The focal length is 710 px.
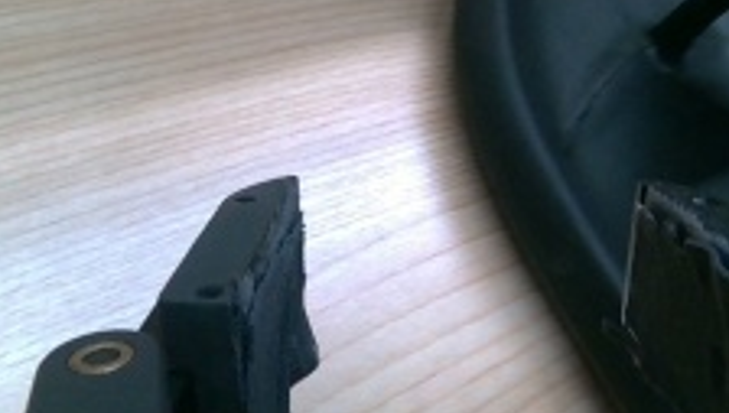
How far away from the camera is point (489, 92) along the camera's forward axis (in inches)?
6.67

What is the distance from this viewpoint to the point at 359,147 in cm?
17.0

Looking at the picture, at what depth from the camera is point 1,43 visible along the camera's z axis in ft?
0.499

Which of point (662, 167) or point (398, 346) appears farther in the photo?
point (662, 167)

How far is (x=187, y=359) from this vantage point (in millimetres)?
75

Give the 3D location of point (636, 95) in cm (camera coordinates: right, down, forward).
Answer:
(7.3, -3.0, 18.8)

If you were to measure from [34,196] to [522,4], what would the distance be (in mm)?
123

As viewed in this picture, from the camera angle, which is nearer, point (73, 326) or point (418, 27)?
point (73, 326)

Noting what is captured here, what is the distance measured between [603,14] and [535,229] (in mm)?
73

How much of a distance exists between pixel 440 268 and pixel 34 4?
107 millimetres

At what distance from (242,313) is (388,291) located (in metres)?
0.086

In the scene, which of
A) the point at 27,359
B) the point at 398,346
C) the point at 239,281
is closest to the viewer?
the point at 239,281

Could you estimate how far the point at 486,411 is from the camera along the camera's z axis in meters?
0.156

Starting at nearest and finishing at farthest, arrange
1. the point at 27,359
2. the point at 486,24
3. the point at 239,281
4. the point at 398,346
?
the point at 239,281, the point at 27,359, the point at 398,346, the point at 486,24

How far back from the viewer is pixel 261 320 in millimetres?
82

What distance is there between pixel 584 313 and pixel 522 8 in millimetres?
79

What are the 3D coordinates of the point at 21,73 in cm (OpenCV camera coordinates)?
(-7.1, -2.8, 15.1)

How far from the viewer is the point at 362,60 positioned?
0.180m

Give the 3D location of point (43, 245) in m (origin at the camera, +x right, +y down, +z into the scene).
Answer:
(-0.062, 0.008, 0.139)

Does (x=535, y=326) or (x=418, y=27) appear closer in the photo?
(x=535, y=326)

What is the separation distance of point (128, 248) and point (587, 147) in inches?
4.33

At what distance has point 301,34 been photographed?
17.7 cm

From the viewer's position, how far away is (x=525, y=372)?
16.2 cm
